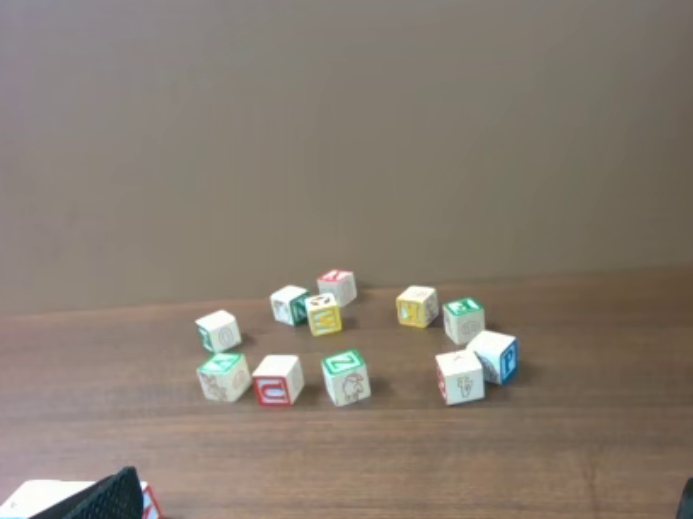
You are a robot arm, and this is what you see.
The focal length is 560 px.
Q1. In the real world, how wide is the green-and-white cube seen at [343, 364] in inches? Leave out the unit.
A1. 1.4

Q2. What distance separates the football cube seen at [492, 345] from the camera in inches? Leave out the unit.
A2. 17.4

